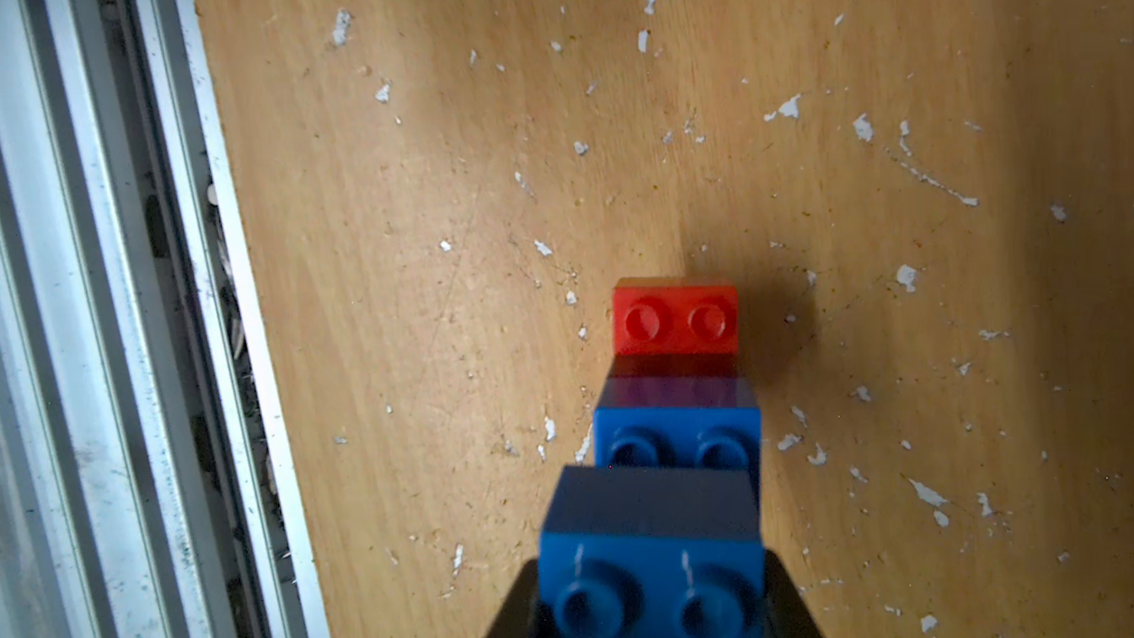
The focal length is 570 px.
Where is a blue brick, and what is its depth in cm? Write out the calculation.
Pixel: (651, 561)
Opposite edges: (553, 619), (759, 619)
Span in the image = 759 − 553 = 206 px
Real span ≈ 2.7 cm
Depth = focal length × real span ÷ span in the image = 570 × 2.7 ÷ 206 = 7.5 cm
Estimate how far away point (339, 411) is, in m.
0.213
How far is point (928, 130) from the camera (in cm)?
19.0
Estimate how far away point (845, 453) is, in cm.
20.2
